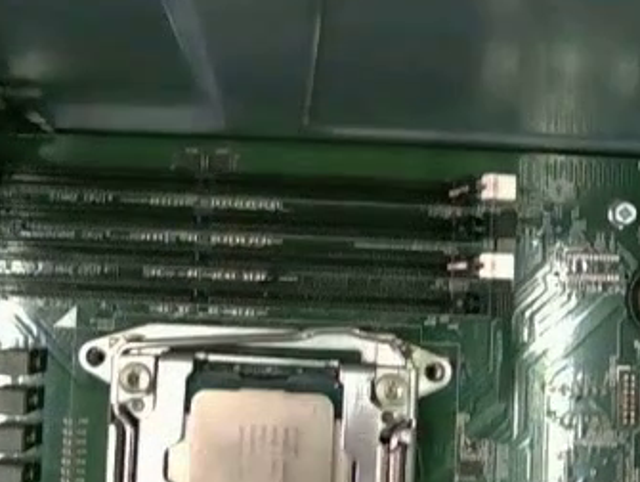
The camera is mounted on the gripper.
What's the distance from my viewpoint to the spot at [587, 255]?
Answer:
8.6 inches
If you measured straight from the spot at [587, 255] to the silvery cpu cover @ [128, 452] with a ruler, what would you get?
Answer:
5.4 inches
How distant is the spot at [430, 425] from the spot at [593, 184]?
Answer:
3.2 inches
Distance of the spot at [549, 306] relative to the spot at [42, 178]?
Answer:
5.8 inches
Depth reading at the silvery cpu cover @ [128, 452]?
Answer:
7.9 inches
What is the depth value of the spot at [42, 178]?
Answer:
8.2 inches
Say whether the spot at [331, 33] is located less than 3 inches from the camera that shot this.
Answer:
No
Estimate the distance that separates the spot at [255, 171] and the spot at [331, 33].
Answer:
3.2 inches
